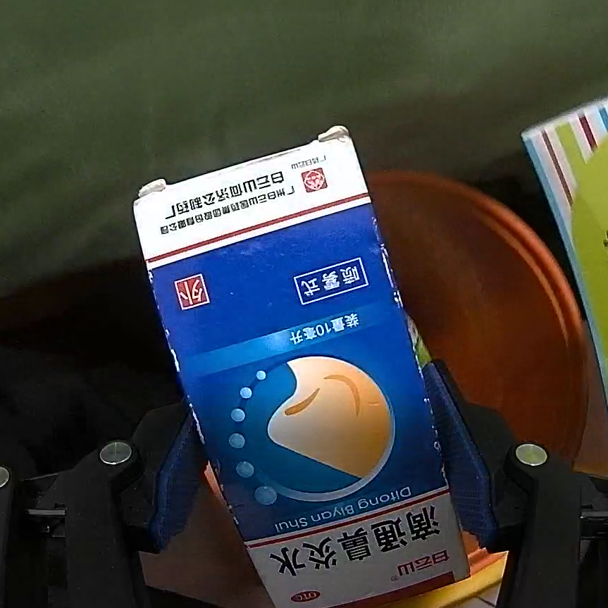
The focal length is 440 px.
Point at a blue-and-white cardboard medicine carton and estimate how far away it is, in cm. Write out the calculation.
Pixel: (288, 343)
Opposite edges: (191, 417), (414, 349)
Apparent size = √((414 − 191)² + (417 − 349)²) = 233 px
Real size ≈ 5.1 cm
Depth = focal length × real size / apparent size = 440 × 5.1 / 233 = 9.6 cm
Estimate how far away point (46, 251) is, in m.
0.191
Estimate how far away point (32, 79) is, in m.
0.098
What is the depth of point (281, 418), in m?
0.090
